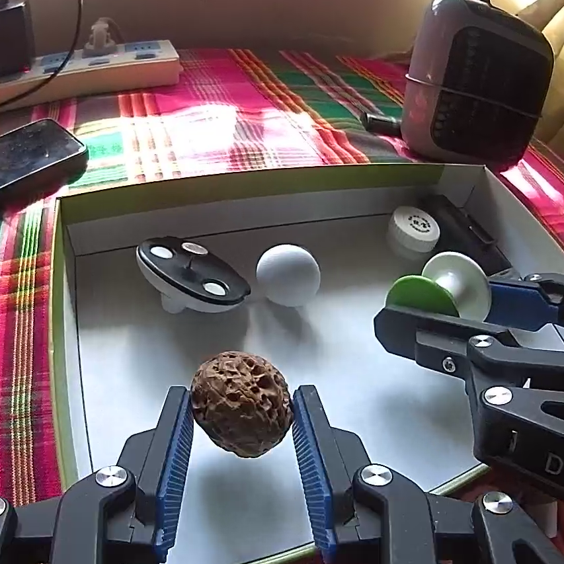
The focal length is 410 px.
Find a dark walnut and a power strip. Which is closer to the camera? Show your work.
Dark walnut: at (242, 407), depth ≈ 10.6 cm
Power strip: at (135, 64), depth ≈ 30.1 cm
Depths: 10.6 < 30.1
Closer: dark walnut
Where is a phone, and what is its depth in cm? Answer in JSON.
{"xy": [33, 160], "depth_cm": 21.4}
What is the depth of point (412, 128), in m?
0.26
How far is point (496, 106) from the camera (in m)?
0.23
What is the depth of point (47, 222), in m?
0.20
